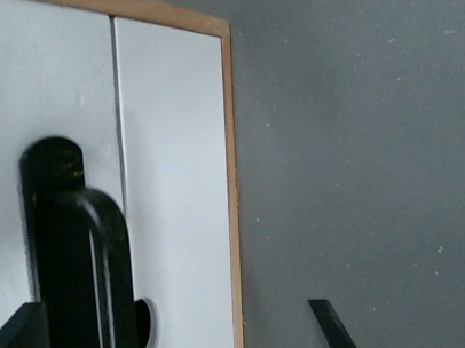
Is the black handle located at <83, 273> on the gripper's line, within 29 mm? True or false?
False
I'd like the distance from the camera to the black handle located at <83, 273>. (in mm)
164 mm
